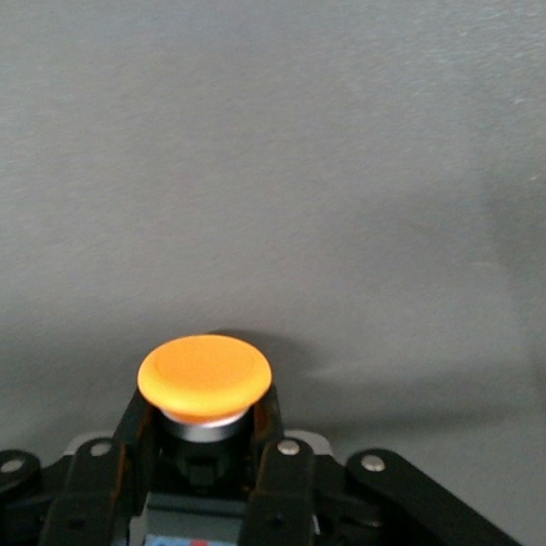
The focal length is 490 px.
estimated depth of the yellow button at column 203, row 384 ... 13.3 cm
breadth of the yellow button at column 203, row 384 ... 3.8 cm
